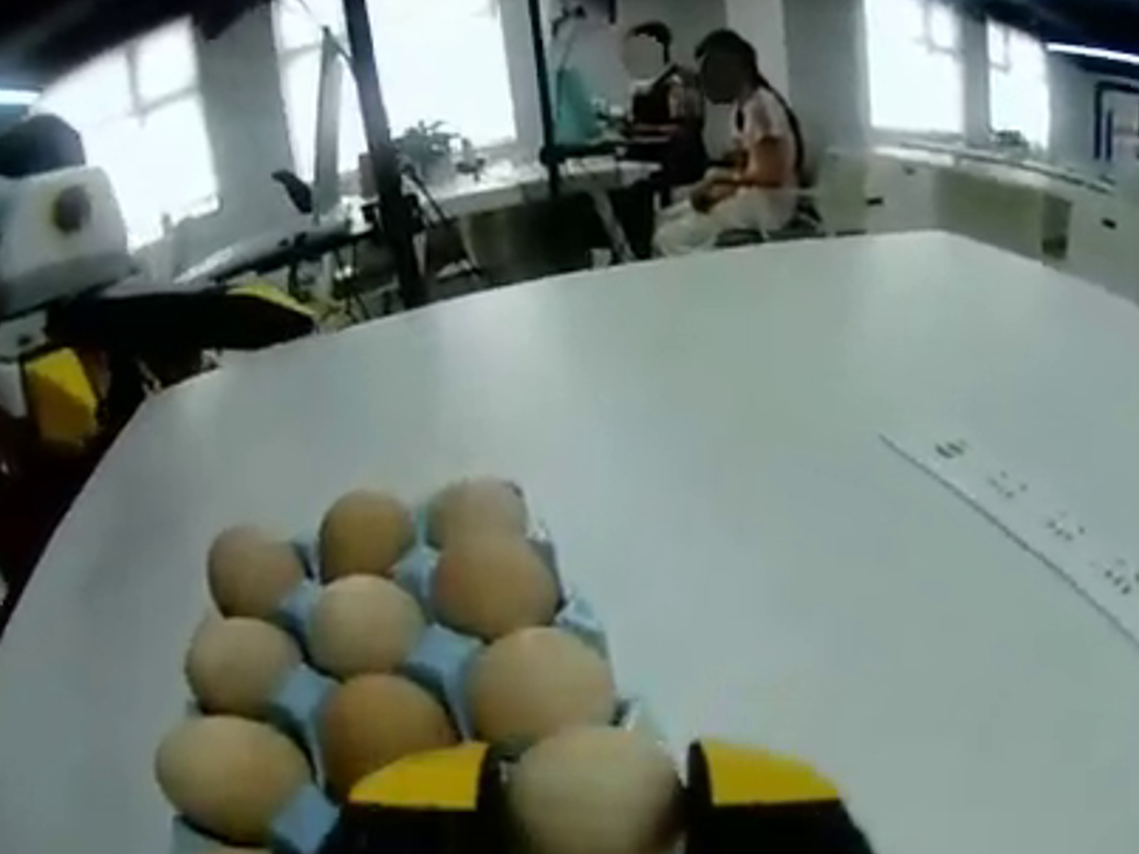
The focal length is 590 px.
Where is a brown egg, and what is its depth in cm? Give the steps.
Location: (490, 578)
Edges: (433, 586), (558, 586)
Size in the image = 558 - 433 = 125 px
Actual size ≈ 4.1 cm
Distance from the camera = focal length · actual size / size in the image = 590 · 4.1 / 125 = 19.4 cm
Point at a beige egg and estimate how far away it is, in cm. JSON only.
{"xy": [227, 773], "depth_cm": 12.0}
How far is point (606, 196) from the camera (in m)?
1.918
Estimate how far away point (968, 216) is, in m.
2.277
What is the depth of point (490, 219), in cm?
204.5
